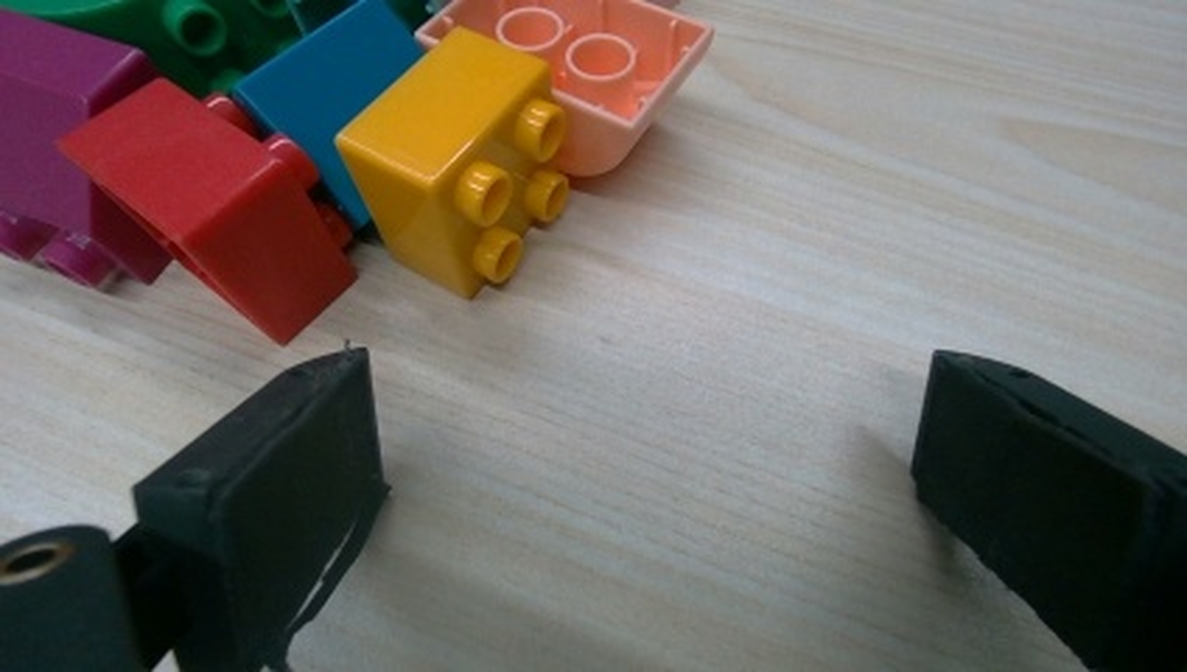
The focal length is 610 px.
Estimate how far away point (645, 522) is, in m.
0.096
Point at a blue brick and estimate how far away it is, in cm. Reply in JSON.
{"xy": [317, 74], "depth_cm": 10.3}
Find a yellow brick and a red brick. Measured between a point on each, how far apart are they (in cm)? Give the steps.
Yellow brick: at (452, 158), depth: about 8.9 cm
Red brick: at (211, 197), depth: about 8.6 cm
Gap in the image plane: about 3.5 cm
Depth gap = 8.9 - 8.6 = 0.3 cm
Distance = sqrt(gap in the image plane^2 + depth gap^2) = sqrt(3.5^2 + 0.3^2) = 3.5 cm
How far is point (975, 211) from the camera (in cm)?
12.5
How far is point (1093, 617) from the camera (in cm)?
6.0
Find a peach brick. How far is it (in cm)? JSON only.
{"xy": [589, 68], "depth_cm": 11.6}
